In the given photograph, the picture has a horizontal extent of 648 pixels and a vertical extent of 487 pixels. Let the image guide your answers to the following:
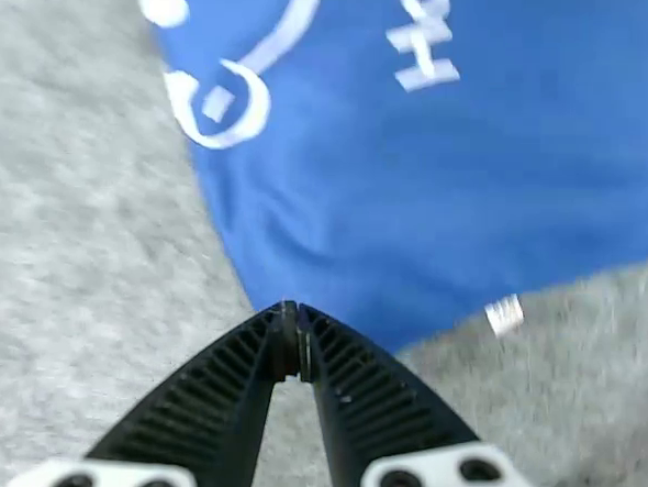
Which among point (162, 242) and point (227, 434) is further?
point (162, 242)

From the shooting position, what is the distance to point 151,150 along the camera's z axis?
18.1 centimetres

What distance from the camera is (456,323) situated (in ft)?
0.687

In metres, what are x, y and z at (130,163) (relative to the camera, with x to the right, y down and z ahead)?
(-0.071, -0.029, 0.182)

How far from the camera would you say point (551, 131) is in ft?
0.618

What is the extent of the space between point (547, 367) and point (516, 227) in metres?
0.066

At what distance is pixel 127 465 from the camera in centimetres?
7.5

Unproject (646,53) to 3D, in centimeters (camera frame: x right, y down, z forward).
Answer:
(11.8, -7.0, 18.4)

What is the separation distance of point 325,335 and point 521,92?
126 mm

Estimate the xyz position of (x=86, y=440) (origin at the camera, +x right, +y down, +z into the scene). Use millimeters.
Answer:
(-101, 84, 214)

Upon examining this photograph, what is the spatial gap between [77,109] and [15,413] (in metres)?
0.129

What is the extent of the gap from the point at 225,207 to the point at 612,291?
16.1 centimetres

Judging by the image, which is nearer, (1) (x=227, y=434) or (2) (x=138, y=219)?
(1) (x=227, y=434)

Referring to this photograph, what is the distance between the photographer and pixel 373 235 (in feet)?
0.639

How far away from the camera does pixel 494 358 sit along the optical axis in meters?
0.216

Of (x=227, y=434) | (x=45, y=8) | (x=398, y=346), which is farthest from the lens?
(x=398, y=346)

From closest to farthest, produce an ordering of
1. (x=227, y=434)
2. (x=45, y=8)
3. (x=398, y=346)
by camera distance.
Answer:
1. (x=227, y=434)
2. (x=45, y=8)
3. (x=398, y=346)

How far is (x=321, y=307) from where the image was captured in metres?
0.201

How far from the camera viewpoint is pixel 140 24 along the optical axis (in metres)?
0.170

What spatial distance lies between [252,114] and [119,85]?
1.85 inches

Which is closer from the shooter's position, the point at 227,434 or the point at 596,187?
the point at 227,434

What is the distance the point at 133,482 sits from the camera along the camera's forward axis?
2.79 inches

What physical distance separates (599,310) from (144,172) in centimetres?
19.1
